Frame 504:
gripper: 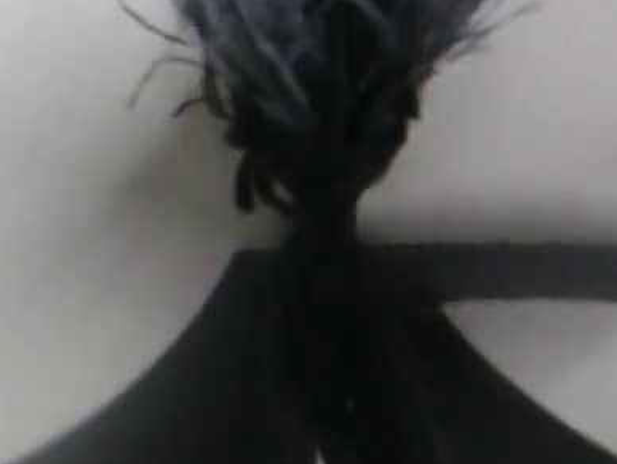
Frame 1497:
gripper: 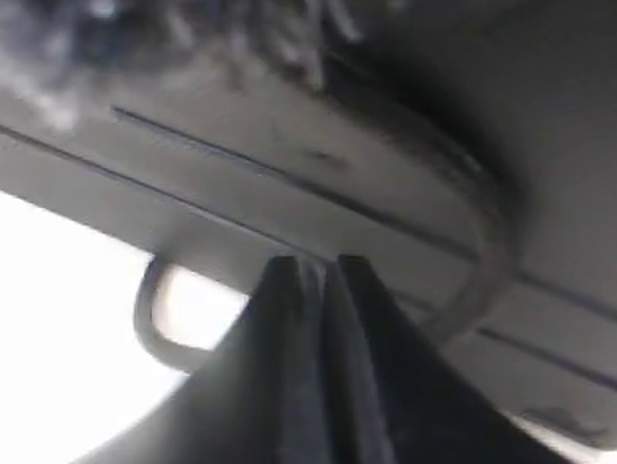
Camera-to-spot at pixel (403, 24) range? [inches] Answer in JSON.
{"result_in": 4.1}
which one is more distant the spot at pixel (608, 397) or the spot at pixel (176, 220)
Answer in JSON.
{"result": "spot at pixel (176, 220)"}
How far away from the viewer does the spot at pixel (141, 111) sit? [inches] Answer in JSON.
{"result_in": 6.8}
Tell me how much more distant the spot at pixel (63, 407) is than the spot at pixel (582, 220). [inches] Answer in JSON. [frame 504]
{"result_in": 0.9}
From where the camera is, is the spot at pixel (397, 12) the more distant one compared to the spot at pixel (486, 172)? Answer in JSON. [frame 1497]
{"result": false}
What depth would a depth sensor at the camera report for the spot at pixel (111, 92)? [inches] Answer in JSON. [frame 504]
{"result_in": 4.2}
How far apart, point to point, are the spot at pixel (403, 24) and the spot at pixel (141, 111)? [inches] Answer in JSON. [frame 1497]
{"result_in": 3.4}
